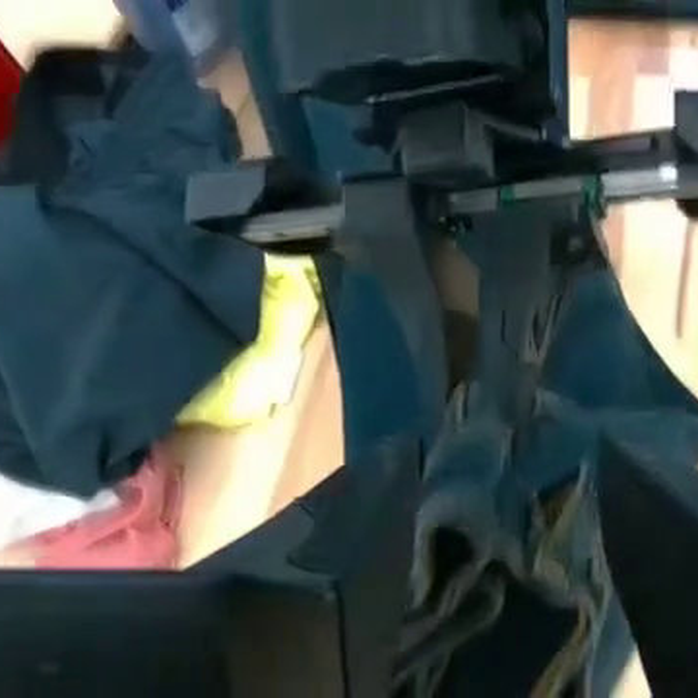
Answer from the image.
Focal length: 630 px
The gap between the jaw tips and the cloth at x=92, y=301 is about 0.39 meters.
